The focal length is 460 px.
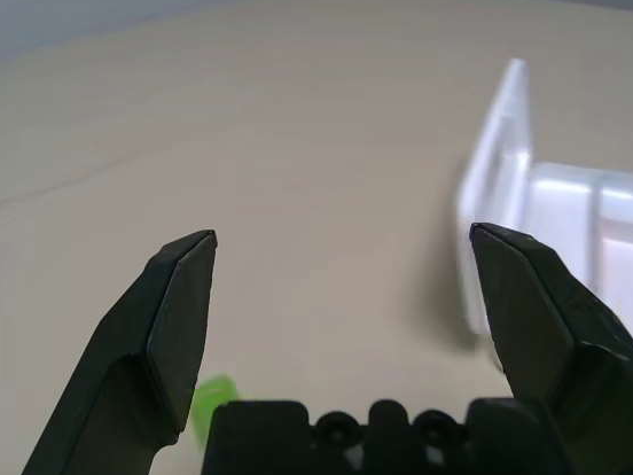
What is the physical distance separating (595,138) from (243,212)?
332 mm

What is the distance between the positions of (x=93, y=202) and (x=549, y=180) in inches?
15.29

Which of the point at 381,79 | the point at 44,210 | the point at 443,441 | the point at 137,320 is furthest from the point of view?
the point at 381,79

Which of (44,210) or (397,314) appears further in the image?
(44,210)

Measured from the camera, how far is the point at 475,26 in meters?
0.706

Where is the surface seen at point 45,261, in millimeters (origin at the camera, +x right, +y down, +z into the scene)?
(-204, 18, 336)

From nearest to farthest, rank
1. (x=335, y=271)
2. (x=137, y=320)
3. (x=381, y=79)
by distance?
(x=137, y=320) < (x=335, y=271) < (x=381, y=79)

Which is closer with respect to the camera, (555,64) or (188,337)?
(188,337)

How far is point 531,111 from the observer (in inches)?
18.51

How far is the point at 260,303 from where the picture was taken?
28.8 cm

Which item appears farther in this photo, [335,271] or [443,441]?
[335,271]

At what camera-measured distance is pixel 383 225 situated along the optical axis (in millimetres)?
340

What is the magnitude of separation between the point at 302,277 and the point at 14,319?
189mm

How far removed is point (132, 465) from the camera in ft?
0.263

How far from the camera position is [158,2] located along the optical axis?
82.9cm

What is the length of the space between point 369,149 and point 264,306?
0.686 ft

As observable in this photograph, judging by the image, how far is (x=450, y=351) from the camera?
25.1 cm

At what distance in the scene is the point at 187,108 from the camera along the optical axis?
541 mm

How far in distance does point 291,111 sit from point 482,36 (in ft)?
1.164

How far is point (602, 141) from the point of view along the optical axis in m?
0.416

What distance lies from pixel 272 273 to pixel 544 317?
0.765 ft

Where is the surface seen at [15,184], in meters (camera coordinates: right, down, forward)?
(-0.292, -0.052, 0.431)

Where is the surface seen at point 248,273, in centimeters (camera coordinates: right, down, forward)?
(-4.7, 2.5, 31.0)
